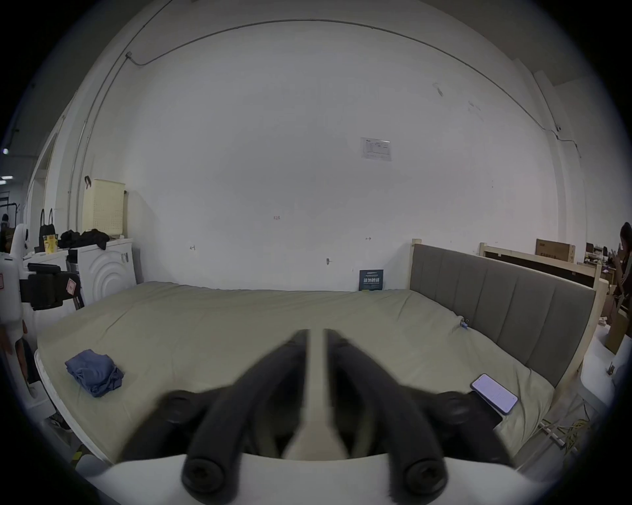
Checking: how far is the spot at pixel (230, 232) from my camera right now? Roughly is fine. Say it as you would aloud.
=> one hundred eighteen centimetres
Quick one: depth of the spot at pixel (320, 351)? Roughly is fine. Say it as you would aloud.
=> fifty-seven centimetres
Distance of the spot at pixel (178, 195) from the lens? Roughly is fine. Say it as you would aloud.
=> one hundred twelve centimetres
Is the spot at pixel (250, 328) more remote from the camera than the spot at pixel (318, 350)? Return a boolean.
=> true
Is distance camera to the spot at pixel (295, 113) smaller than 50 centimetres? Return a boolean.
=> false
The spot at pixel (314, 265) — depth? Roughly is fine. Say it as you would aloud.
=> one hundred twenty-four centimetres
